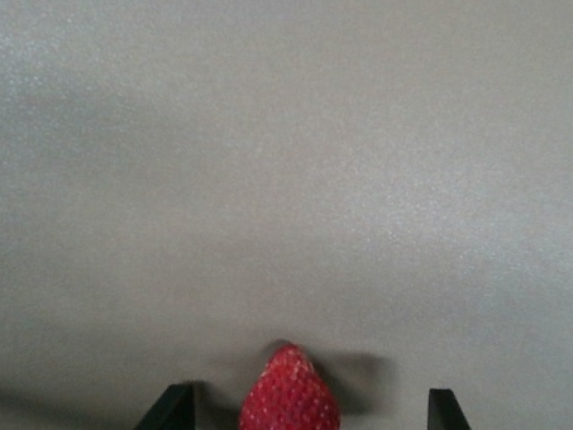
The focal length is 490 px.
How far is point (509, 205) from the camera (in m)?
0.168
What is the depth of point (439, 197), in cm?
16.2
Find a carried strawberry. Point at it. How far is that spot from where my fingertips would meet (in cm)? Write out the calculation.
Where the fingertips would meet: pixel (310, 423), depth ≈ 16.4 cm
Carried strawberry: pixel (291, 415), depth ≈ 13.3 cm
Forward = object depth − fingertip depth = 13.3 − 16.4 = -3.1 cm
Right of the fingertips ≈ -0.3 cm
Down from the fingertips ≈ -1.4 cm
Distance = √(forward² + right² + down²) = √((-3.1)² + (-0.3)² + (-1.4)²) = 3.4 cm
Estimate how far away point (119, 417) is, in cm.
14.6
